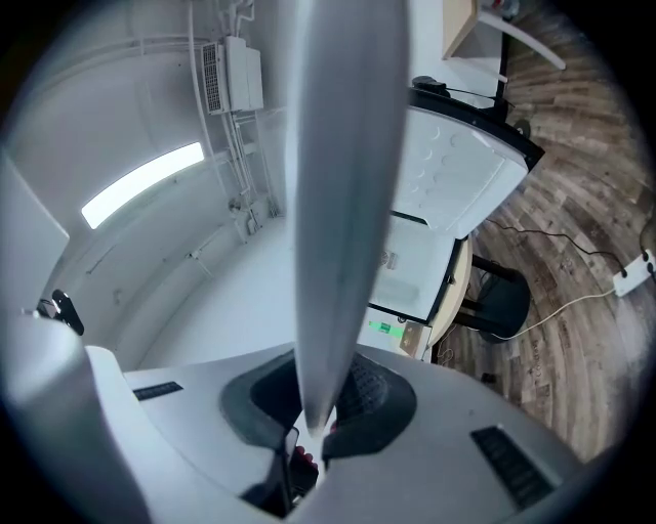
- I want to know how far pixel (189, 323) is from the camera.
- 4.7 ft.
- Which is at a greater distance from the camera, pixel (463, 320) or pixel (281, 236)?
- Pixel (281, 236).
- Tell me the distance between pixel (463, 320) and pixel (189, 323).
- It comes to 8.4 ft.
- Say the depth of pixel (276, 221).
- The depth is 9.0 ft.
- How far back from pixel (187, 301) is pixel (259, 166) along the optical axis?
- About 2.0 ft.
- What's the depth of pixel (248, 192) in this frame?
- 7.2 ft or so.
